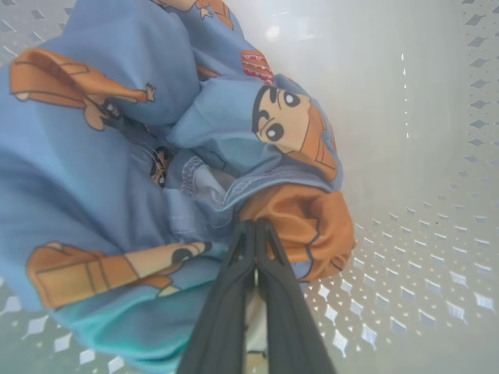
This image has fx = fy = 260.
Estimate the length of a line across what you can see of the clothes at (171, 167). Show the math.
Actual size ≈ 13.5 cm
Edges: (18, 296), (282, 74)
Size in pixels = √((282 - 18)² + (296 - 74)²) = 345 px
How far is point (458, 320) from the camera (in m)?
0.09
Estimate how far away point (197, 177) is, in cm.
10.6
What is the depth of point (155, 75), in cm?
10.2
